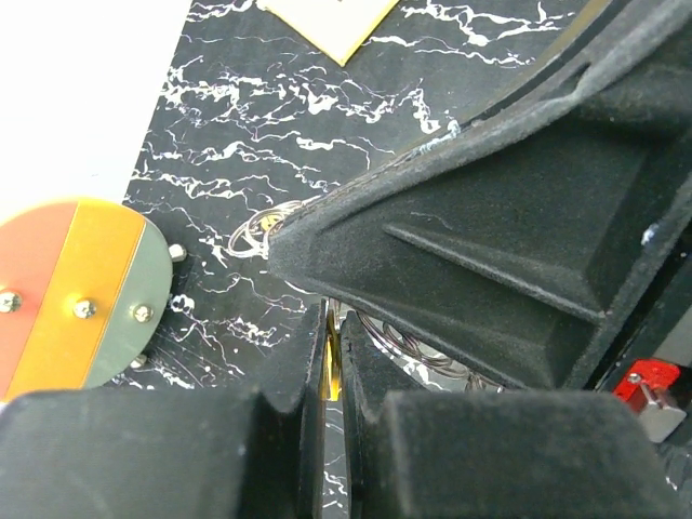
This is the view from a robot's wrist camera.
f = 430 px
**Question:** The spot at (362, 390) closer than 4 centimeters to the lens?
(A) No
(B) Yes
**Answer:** (A)

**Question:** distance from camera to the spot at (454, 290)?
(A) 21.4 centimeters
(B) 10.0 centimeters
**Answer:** (B)

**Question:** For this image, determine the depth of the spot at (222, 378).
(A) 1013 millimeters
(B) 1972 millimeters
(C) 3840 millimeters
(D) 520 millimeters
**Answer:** (D)

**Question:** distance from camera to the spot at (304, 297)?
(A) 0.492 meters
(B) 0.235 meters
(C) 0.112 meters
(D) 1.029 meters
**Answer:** (A)

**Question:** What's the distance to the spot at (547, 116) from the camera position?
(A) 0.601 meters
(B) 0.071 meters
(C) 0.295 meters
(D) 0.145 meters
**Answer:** (B)

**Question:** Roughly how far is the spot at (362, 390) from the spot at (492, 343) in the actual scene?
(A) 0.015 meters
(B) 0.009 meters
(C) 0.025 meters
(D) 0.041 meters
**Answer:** (D)

